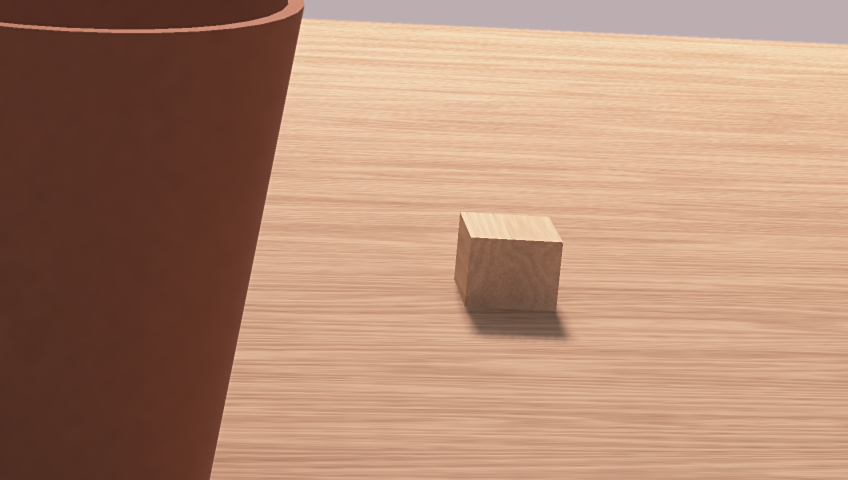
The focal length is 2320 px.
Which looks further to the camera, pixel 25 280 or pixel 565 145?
pixel 565 145

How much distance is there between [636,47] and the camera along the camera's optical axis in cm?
100.8

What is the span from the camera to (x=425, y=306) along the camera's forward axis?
61.5 centimetres

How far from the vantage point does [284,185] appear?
72.6 cm

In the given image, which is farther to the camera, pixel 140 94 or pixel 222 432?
pixel 222 432

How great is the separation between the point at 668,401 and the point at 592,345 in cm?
4.2

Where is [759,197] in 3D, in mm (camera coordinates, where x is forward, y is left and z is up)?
(763, -110, 14)

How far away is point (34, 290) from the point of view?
1.329 feet

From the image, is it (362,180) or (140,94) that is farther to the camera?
(362,180)

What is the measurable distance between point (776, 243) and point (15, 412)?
34.6 centimetres

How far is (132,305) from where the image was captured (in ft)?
1.35

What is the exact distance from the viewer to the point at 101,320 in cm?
41.0

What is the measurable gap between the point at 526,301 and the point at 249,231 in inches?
7.79

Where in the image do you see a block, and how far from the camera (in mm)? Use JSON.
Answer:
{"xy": [508, 261], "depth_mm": 615}

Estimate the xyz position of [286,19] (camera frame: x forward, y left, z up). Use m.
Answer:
(0.416, 0.025, 0.040)

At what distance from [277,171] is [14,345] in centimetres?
33.7

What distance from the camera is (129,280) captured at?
16.10 inches

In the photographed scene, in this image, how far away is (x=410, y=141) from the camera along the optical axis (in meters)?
0.80
